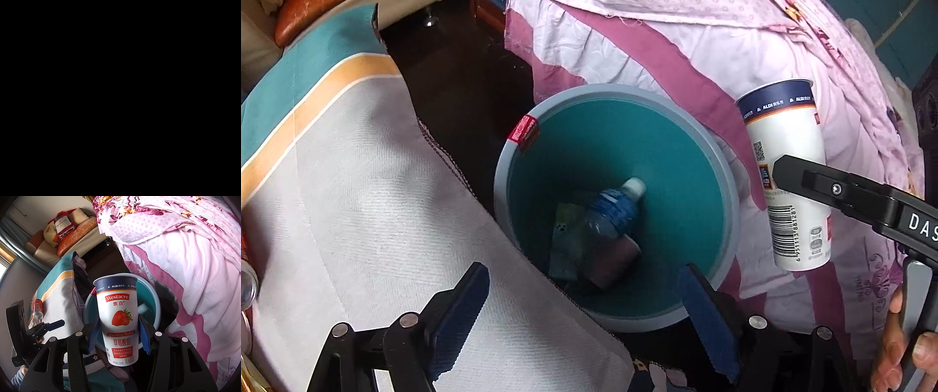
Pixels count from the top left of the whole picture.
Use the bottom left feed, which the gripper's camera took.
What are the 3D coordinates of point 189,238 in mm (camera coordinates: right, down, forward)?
(120, -92, 102)

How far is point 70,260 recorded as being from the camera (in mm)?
434

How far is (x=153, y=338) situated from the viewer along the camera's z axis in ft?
0.234

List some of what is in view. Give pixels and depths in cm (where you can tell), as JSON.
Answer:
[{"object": "white strawberry yoghurt cup", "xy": [119, 316], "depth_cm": 9.1}, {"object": "red can", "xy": [37, 308]}]

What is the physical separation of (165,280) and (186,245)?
12.8 centimetres

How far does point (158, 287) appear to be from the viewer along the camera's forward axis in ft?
0.983

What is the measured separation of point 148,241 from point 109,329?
0.199 m

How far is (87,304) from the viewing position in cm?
29.8

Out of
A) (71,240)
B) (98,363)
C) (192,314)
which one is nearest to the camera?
(192,314)

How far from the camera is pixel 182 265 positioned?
128 millimetres

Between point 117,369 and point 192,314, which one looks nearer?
point 192,314

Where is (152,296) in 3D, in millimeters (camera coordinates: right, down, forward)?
(92, 9, 246)

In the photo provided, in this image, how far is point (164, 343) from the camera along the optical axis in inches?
2.37

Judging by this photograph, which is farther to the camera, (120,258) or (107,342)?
(120,258)

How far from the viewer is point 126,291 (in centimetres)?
9.6

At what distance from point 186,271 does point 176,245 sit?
0.162ft

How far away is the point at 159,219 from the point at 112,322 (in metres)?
0.208

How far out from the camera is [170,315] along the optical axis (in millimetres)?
362
